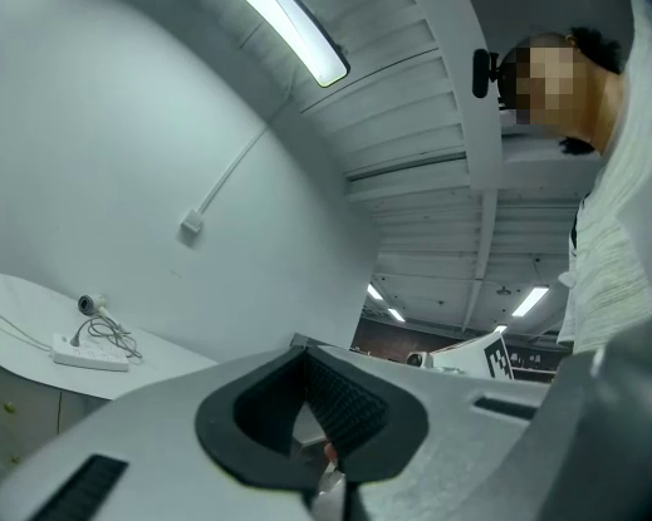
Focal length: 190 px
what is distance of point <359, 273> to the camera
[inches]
86.0 in
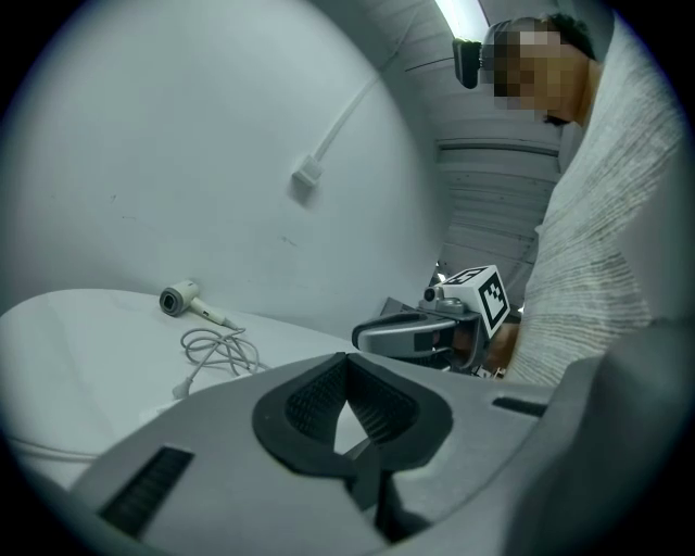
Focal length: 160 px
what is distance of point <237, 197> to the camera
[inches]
17.1 in
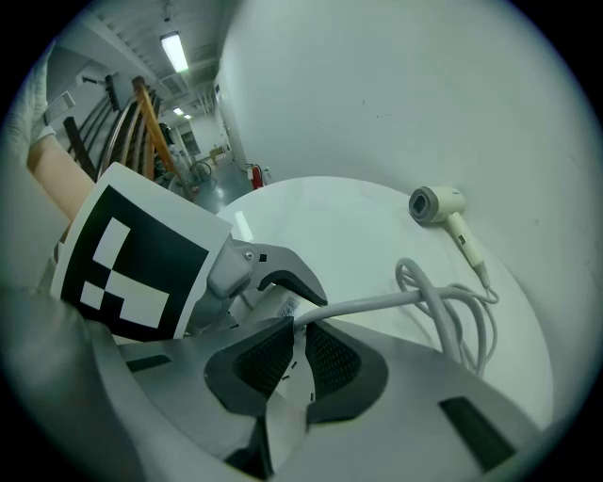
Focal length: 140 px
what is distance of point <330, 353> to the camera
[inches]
2.8 in
